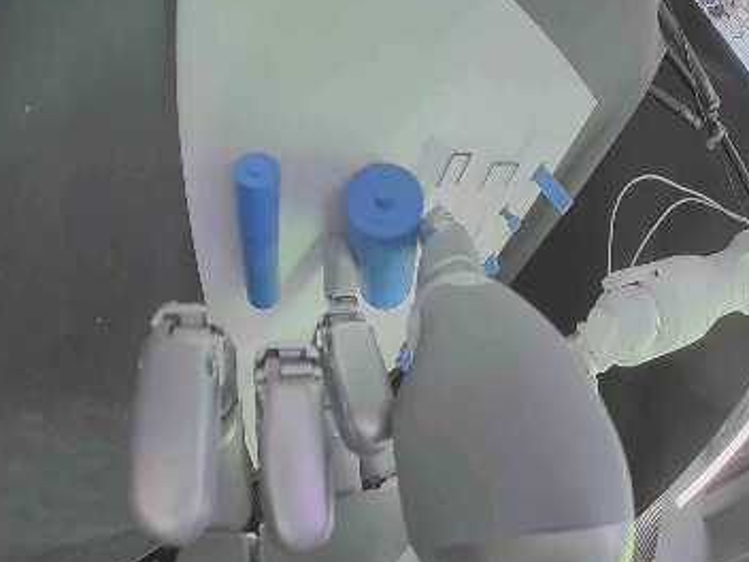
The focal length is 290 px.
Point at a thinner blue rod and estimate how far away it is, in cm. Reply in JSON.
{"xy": [256, 226], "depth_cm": 7.8}
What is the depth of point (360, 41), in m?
0.073
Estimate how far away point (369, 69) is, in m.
0.082
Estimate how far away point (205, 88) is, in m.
0.053
